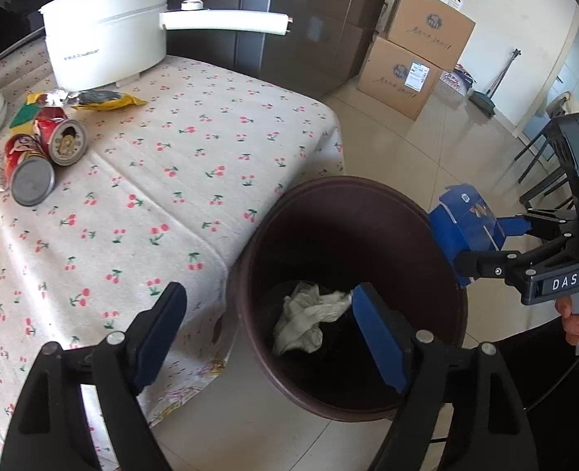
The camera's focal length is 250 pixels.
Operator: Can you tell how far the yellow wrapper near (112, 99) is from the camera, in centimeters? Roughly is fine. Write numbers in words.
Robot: Twenty centimetres.
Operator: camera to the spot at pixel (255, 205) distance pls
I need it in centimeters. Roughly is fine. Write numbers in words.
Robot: Twenty centimetres.
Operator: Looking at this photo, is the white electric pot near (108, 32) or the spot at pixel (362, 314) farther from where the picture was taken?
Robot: The white electric pot near (108, 32).
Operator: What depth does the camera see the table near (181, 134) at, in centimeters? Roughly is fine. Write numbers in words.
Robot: Twenty-three centimetres.
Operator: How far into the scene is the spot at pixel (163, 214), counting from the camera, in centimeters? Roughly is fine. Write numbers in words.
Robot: Eighteen centimetres.
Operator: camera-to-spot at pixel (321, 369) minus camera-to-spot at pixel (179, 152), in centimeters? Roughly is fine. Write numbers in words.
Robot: Eighteen centimetres.
